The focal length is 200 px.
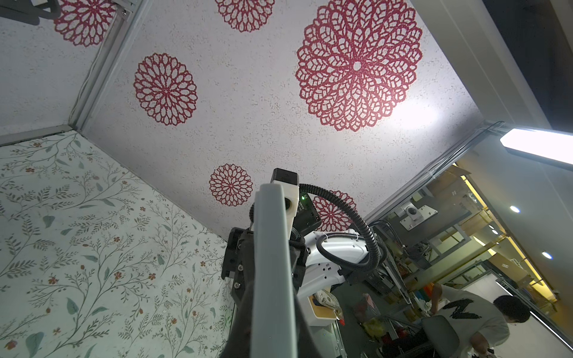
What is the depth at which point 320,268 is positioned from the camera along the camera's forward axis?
1.693 feet

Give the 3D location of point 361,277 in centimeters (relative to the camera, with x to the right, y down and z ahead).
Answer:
(22.8, 23.3, 49.7)

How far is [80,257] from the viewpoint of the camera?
440mm

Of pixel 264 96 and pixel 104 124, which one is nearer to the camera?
pixel 264 96

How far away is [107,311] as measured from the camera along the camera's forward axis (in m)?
0.41

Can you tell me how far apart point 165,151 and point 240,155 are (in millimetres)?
278

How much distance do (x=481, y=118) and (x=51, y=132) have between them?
4.503 feet

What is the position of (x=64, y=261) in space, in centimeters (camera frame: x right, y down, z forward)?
(-42.4, 16.4, 41.6)

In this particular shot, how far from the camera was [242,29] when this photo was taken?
0.60 meters

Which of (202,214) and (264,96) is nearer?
(264,96)

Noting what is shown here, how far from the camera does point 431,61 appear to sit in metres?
0.62

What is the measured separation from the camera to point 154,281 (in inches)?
20.20

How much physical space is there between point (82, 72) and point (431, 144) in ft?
3.81

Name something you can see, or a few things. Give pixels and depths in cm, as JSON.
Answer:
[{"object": "phone case", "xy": [273, 279], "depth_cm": 7.8}]

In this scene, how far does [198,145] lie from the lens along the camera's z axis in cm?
73.5

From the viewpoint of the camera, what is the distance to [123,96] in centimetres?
67.5

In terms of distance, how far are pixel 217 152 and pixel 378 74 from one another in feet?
1.94
